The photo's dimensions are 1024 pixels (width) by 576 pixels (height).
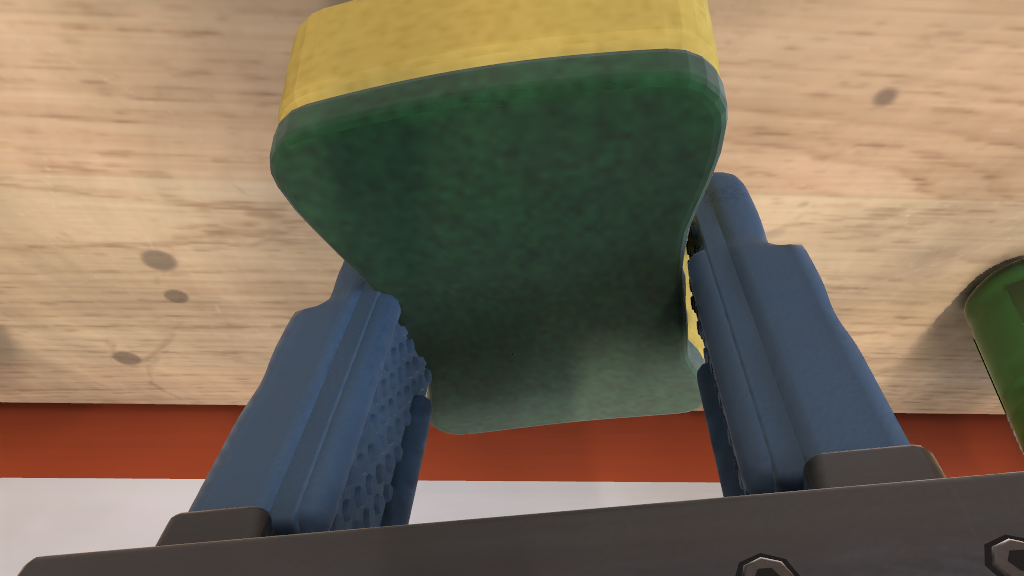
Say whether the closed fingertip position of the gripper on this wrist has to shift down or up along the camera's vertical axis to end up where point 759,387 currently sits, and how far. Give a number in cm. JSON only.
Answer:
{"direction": "down", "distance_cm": 1.7}

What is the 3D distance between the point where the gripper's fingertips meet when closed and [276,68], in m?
0.109

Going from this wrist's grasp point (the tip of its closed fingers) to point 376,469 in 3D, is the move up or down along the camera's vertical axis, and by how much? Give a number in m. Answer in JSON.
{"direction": "down", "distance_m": 0.033}

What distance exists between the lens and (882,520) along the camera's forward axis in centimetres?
6.0

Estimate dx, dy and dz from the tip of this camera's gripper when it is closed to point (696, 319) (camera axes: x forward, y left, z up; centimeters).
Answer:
(1.2, -3.1, -1.2)

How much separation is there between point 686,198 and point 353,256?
0.170 feet

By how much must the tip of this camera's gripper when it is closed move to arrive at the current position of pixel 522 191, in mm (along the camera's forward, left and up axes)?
(-42, 7, 9)

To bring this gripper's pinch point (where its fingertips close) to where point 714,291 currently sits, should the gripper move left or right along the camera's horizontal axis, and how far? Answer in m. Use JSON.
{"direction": "right", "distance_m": 0.021}

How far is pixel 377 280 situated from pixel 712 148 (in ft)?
0.186

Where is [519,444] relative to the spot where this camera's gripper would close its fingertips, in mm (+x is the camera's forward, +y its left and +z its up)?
(226, 4, -83)

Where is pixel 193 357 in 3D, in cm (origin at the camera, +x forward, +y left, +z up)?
(33.8, 14.0, -3.1)

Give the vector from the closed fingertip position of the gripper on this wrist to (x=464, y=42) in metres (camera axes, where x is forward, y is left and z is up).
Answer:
(-0.047, 0.015, 0.028)

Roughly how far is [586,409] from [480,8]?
0.302 ft

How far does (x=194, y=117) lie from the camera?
22.6 centimetres

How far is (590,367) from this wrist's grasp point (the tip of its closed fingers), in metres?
0.023

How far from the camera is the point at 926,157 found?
0.244 metres

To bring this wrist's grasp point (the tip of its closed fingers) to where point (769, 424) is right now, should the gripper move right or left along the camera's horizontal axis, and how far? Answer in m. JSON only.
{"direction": "right", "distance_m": 0.020}

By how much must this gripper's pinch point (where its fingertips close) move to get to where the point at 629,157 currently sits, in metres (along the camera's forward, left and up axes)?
(-0.048, -0.008, 0.012)

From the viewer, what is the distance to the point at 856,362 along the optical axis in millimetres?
90

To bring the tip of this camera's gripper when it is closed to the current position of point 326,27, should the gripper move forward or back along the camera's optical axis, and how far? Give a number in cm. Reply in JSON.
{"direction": "back", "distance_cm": 3.7}
